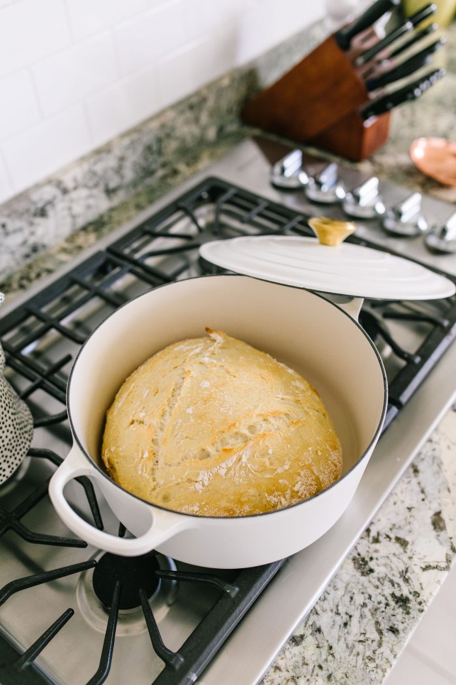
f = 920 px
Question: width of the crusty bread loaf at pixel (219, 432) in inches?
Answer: ~8.0 in

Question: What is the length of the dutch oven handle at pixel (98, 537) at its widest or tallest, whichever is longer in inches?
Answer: ~3.6 in

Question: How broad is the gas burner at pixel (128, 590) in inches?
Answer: ~3.3 in

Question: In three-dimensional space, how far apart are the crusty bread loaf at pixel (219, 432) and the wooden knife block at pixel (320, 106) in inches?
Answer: ~24.6 in

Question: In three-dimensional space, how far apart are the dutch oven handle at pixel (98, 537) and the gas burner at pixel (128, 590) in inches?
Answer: ~5.2 in

